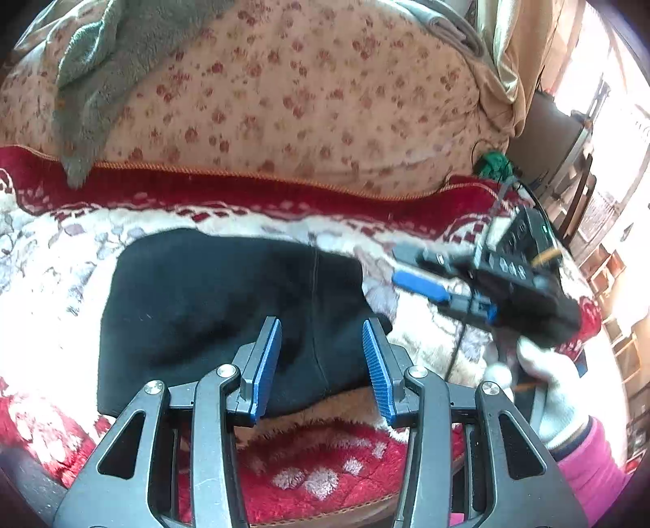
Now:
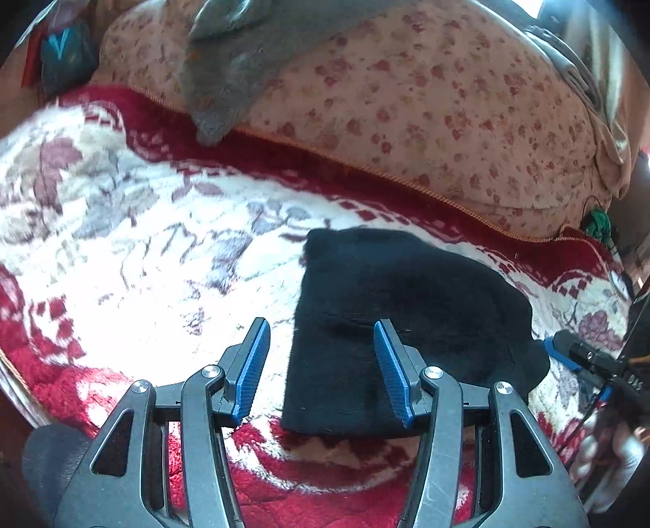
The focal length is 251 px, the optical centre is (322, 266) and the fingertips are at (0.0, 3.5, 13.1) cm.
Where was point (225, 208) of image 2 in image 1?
[81, 244]
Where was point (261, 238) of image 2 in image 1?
[102, 263]
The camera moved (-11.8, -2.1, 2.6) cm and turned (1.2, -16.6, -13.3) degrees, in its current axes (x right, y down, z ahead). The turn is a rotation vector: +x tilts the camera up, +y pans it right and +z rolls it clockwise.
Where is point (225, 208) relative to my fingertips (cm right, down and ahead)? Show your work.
Match in image 1: (81, 244)
Lens distortion: too large to triangulate
Depth by eye ≈ 27.1 cm
Right of the camera ≈ -11.2 cm
Down from the camera ≈ -6.8 cm
From the fingertips = (right, down, depth) - fingertips = (-11.2, -6.8, 27.1) - (0.0, 3.5, 13.1) = (-11.2, -10.3, 14.0) cm
Between the fingers? no
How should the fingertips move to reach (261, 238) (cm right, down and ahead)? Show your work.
Match in image 1: (102, 263)
Lens distortion: too large to triangulate
Depth by eye ≈ 24.8 cm
Right of the camera ≈ -6.2 cm
Down from the camera ≈ -2.8 cm
From the fingertips = (right, down, depth) - fingertips = (-6.2, -2.8, 24.8) - (0.0, 3.5, 13.1) = (-6.2, -6.3, 11.7) cm
Between the fingers? no
